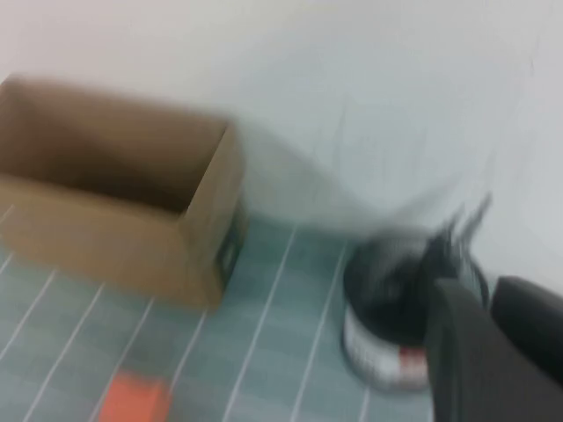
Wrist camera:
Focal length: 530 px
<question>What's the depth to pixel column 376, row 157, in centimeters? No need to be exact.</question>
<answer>46 centimeters</answer>
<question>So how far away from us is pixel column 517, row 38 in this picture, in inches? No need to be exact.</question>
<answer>13 inches</answer>
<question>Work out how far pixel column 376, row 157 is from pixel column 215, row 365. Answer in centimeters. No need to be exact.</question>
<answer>23 centimeters</answer>
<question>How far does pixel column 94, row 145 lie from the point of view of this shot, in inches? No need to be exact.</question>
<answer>21 inches</answer>
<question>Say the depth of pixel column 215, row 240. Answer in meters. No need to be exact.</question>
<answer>0.47 meters</answer>
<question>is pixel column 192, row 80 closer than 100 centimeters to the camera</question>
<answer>yes</answer>
